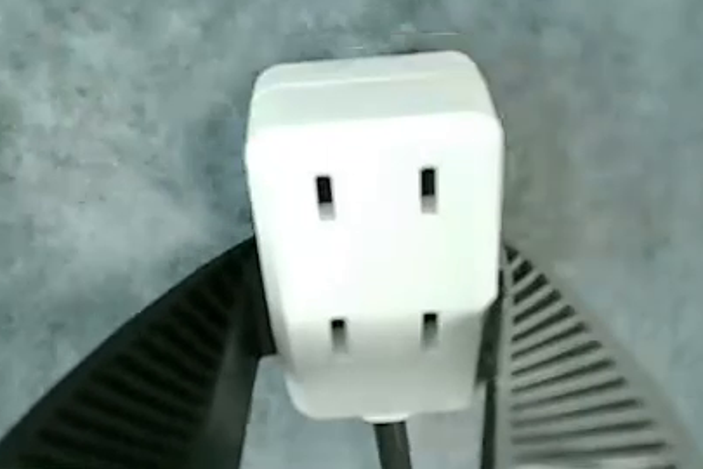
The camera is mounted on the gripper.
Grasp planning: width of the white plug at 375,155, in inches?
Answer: 1.2 in.
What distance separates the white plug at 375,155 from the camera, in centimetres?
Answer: 9.5 cm.
